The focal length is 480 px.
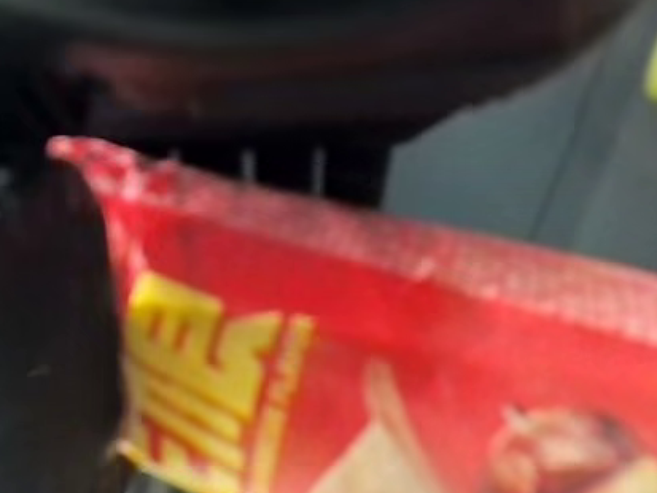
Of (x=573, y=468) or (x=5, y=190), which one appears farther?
(x=573, y=468)

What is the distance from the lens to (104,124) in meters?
0.065

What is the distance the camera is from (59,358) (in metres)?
0.062

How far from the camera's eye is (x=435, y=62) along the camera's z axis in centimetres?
5.7

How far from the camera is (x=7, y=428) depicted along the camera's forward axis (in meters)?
0.057

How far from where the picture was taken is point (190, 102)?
6.0 cm

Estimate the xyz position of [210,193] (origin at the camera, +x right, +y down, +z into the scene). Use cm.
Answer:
(-2.2, -1.0, 8.6)

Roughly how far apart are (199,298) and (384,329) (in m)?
0.031

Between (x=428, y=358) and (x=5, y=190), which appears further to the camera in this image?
(x=428, y=358)

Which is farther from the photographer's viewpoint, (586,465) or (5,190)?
(586,465)

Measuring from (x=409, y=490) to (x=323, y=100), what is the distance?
6.3cm

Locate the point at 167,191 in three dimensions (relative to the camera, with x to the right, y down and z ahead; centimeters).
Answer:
(-2.9, -1.0, 8.4)

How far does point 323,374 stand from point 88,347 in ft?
0.123

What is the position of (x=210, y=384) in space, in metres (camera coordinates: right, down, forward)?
(-0.021, 0.024, 0.081)

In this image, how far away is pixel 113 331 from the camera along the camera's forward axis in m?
0.075

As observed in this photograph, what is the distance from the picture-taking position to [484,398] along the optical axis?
3.10 inches

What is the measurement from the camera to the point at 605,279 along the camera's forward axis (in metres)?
0.088

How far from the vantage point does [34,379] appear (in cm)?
5.9

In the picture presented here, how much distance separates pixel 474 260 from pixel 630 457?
36 millimetres

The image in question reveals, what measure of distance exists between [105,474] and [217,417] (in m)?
0.021

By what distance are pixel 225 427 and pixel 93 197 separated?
4.5 cm
